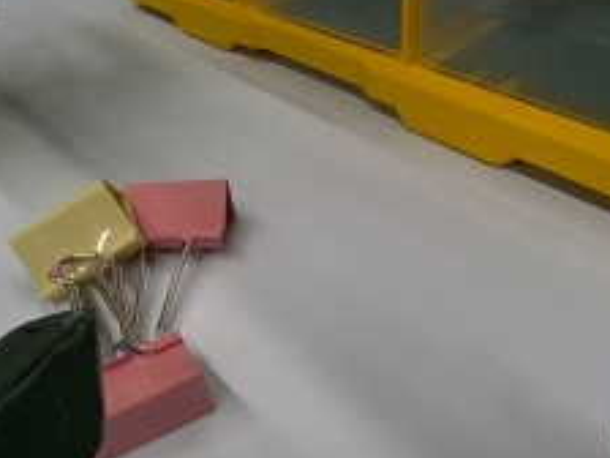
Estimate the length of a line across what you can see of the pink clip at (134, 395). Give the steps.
Actual size ≈ 2.5 cm
Edges: (118, 363), (155, 438)
Size in pixels = √((155 − 118)² + (438 − 363)²) = 84 px
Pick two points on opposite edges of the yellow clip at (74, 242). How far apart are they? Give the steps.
Actual size ≈ 4.3 cm
Edges: (30, 271), (131, 207)
Size in pixels = √((131 − 30)² + (271 − 207)²) = 120 px
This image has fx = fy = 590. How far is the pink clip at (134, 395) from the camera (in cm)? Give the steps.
Depth = focal length × actual size ÷ size in pixels = 590 × 2.5 ÷ 84 = 17.6 cm
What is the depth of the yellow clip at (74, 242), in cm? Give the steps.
Depth = focal length × actual size ÷ size in pixels = 590 × 4.3 ÷ 120 = 21.1 cm
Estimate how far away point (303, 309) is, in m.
0.204
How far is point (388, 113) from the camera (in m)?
0.285
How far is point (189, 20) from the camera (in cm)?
36.9
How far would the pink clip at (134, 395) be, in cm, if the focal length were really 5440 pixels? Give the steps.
Depth = focal length × actual size ÷ size in pixels = 5440 × 2.5 ÷ 84 = 161.9 cm
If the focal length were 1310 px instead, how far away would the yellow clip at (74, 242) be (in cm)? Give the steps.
Depth = focal length × actual size ÷ size in pixels = 1310 × 4.3 ÷ 120 = 46.9 cm
